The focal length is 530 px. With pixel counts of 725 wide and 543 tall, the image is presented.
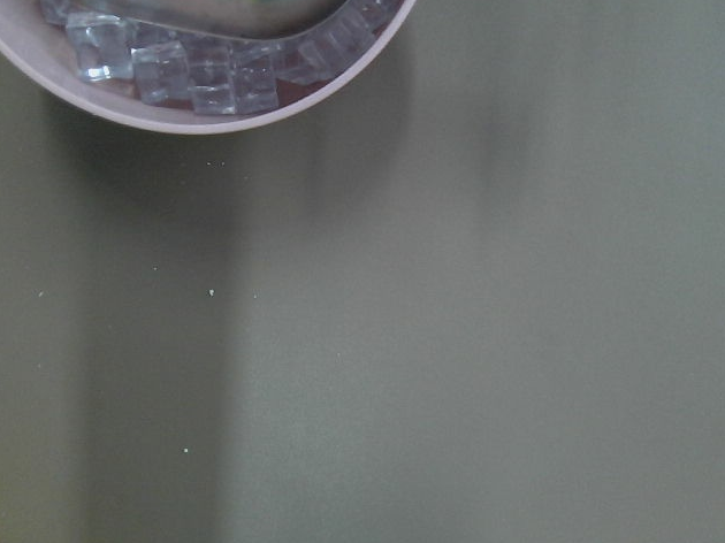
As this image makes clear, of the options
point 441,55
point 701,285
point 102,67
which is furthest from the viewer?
point 701,285

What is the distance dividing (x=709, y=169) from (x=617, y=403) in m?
0.152

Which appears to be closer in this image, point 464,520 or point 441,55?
point 441,55

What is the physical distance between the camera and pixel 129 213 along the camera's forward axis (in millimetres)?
307

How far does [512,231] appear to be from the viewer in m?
0.317

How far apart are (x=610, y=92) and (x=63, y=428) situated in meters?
0.381

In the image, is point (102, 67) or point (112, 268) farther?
point (112, 268)

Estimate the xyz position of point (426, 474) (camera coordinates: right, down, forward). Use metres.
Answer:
(0.040, 0.127, 0.333)

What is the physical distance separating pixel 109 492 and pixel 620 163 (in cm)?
36.7

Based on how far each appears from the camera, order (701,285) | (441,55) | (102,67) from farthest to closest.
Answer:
(701,285)
(441,55)
(102,67)

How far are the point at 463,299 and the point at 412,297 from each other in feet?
0.101

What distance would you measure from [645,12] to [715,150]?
9.1 cm

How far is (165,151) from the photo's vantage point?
304mm

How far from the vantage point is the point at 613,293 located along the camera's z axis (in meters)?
0.323

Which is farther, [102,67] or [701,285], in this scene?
[701,285]

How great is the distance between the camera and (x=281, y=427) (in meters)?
0.326

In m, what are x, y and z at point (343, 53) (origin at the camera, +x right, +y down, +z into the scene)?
(-0.008, -0.097, 0.236)

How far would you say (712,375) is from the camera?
0.331 meters

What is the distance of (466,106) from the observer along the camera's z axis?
12.09 inches

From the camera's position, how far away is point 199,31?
0.740 feet

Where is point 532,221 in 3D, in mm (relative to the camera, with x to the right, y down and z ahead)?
(101, -30, 316)

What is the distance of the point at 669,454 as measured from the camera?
336 millimetres

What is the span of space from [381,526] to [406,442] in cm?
5.7
